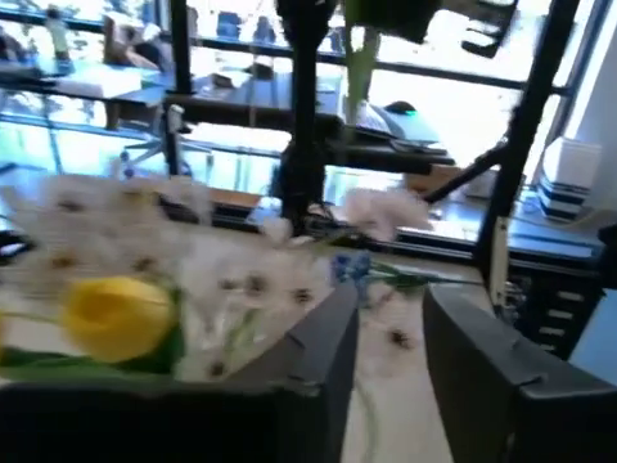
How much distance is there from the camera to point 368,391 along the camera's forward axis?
0.499m

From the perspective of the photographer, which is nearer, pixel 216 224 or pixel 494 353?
pixel 494 353

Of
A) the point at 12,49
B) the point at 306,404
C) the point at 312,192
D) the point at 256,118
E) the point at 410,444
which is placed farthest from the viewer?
the point at 12,49

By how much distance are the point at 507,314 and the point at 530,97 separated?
13.76 inches

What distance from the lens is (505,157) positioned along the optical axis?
66.5cm

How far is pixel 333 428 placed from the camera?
0.235ft

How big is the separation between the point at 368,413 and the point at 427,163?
0.854 metres

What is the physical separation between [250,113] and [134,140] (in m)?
2.158

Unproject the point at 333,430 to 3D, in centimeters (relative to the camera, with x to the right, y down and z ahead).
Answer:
(0.4, 3.5, 7.2)

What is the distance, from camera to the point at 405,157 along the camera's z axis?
1.151 metres

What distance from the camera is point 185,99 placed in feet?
3.631

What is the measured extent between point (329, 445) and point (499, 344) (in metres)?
0.034

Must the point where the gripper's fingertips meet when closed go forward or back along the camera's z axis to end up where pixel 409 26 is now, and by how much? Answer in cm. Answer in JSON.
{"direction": "forward", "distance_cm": 17.8}

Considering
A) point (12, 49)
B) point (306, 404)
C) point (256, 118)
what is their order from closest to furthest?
point (306, 404), point (256, 118), point (12, 49)

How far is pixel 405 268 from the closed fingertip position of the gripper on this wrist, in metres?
0.665

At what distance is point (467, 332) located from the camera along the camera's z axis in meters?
0.074

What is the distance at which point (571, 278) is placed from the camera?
755 mm

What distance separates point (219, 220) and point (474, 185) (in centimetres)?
49.3

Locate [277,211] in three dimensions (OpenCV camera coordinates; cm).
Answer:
(-6.1, -4.0, 85.1)

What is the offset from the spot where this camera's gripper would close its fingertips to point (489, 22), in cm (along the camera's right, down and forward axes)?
(11.0, -17.1, 18.1)

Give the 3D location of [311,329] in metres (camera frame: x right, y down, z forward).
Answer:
(0.001, 0.018, 0.078)

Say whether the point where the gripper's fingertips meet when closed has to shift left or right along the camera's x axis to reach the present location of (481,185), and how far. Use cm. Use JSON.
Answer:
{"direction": "right", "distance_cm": 30.4}

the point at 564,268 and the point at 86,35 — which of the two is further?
the point at 86,35

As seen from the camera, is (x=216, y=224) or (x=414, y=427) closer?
(x=414, y=427)

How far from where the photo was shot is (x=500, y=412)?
0.198 feet

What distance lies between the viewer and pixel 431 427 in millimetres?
458

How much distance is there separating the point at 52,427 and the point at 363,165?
1.149 metres
